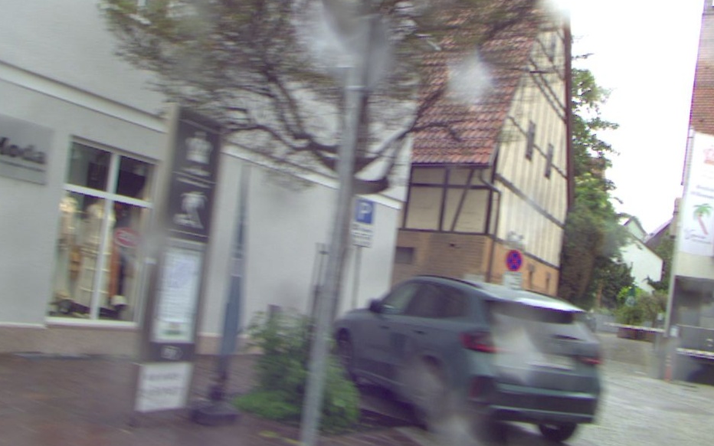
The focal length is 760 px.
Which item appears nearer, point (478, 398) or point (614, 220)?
point (478, 398)

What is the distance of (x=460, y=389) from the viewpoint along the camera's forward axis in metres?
7.52

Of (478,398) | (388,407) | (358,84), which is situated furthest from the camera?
(388,407)

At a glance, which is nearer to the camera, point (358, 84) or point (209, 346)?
point (358, 84)

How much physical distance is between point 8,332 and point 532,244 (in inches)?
722

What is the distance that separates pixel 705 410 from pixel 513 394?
8.89 metres

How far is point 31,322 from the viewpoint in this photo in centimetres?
850

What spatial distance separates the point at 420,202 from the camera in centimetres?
2068

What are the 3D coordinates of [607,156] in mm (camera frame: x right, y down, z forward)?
(12284, -3099, 38064)

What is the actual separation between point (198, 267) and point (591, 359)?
4.14m

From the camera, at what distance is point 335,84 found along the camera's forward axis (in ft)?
19.0

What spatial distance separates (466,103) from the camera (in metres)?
7.66

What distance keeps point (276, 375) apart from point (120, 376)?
1.77m

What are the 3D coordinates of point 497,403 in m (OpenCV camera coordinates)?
(1.37, 1.71, 7.41)

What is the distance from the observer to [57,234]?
876 centimetres

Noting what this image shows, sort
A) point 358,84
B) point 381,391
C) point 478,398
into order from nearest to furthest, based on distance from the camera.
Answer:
point 358,84, point 478,398, point 381,391

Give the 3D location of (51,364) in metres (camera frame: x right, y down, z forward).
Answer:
(-3.53, 1.57, 8.49)

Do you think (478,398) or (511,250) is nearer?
(478,398)

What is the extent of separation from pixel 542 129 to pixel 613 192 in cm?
1336

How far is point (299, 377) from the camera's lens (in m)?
7.54

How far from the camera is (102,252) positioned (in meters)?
9.43

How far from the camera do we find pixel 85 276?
9839 mm

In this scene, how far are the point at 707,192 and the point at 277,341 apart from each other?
22628 mm
